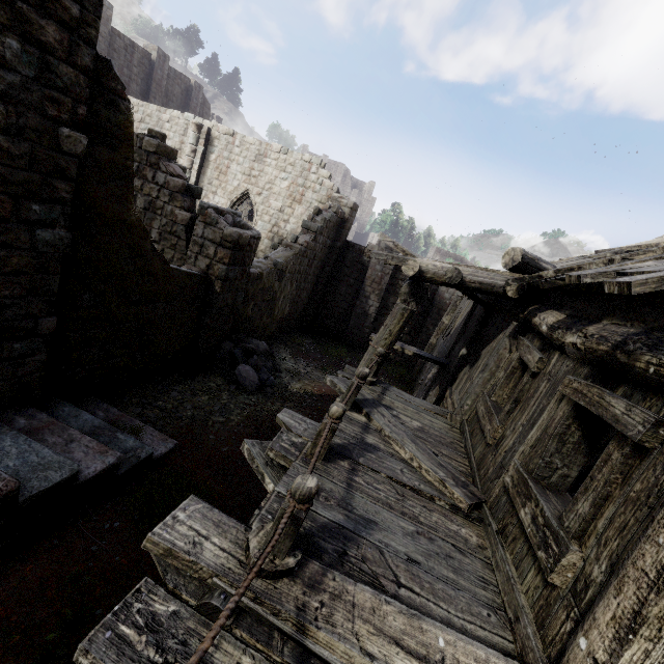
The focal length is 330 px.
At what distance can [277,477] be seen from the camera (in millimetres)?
3904

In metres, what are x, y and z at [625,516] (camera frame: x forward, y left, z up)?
(2.27, -2.00, -1.26)

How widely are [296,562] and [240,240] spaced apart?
27.2 ft

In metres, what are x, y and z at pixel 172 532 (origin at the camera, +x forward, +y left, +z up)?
(2.58, 1.24, -1.56)

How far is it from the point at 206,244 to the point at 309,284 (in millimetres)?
8728

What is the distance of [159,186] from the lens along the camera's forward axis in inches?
389

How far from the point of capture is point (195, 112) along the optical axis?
3038 cm

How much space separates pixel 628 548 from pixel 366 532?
1993mm

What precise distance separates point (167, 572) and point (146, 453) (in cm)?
400

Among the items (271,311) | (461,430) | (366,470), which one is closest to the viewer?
(366,470)

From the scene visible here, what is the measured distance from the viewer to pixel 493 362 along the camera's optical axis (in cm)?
629

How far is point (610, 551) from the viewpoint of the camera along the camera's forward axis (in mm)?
2248

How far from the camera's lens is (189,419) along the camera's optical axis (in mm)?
7832

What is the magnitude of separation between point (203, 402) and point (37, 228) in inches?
206

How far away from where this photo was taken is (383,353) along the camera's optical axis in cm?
676

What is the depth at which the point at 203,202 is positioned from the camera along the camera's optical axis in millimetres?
9164

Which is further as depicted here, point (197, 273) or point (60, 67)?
point (197, 273)

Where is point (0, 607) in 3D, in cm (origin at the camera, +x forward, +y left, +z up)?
(358, 358, -297)

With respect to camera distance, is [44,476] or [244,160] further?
[244,160]

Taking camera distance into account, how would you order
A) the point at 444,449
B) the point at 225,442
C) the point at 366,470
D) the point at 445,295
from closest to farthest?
the point at 366,470 → the point at 444,449 → the point at 225,442 → the point at 445,295

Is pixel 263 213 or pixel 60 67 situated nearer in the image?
pixel 60 67

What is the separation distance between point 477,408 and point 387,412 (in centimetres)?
165

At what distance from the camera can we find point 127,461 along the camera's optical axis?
18.2 feet
